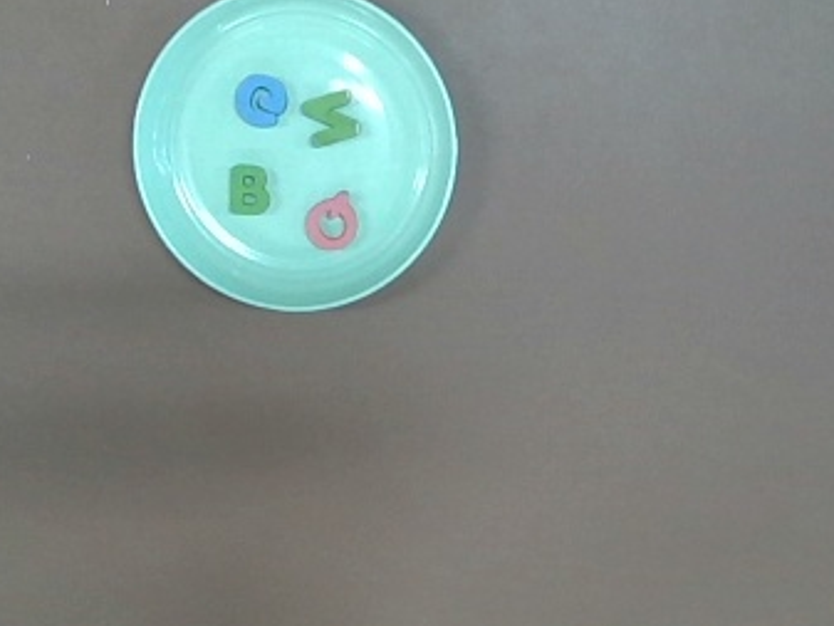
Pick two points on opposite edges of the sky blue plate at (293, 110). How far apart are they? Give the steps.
Real span ≈ 19.8 cm
Opposite edges: (134, 147), (456, 147)
Apparent span = 456 − 134 = 322 px
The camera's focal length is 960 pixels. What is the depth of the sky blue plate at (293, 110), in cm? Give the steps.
Distance = focal length × real span / apparent span = 960 × 19.8 / 322 = 59.0 cm
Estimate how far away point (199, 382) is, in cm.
63.7
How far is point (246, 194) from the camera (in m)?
0.607
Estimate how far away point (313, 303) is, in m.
0.604
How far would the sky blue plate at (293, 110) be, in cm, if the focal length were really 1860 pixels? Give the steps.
Distance = focal length × real span / apparent span = 1860 × 19.8 / 322 = 114.4 cm
